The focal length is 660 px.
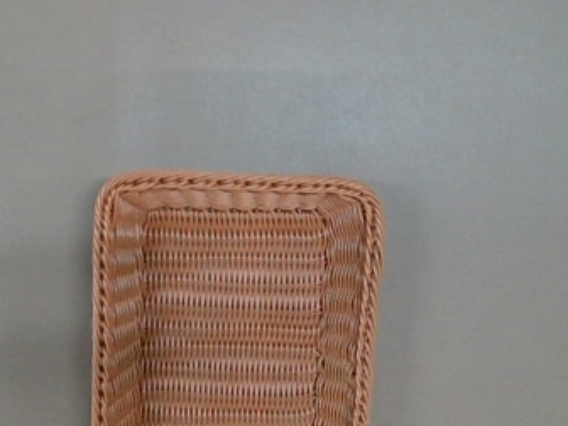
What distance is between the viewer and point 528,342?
0.646 m

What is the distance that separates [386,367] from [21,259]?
36.3 centimetres

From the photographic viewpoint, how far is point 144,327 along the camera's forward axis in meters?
0.607

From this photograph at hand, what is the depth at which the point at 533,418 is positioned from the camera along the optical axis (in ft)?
2.139

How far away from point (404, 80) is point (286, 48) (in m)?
0.112

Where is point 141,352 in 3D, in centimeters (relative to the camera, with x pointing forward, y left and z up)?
(60.6, 13.6, -13.2)

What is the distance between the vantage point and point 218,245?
0.609 m

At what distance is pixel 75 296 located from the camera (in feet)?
1.972

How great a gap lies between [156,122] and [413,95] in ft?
0.775

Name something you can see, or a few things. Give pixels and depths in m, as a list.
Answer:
- basket [235,355]: 0.618 m

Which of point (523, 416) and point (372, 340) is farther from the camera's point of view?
point (523, 416)

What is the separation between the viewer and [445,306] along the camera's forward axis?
63.5 centimetres

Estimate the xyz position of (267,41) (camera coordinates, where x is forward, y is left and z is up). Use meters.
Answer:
(0.601, 0.016, 0.154)

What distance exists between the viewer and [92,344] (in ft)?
1.988

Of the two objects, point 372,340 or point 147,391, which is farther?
point 147,391

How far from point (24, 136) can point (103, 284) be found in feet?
0.523

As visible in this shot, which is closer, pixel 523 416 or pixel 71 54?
pixel 71 54

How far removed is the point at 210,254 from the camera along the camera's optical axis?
0.609 metres
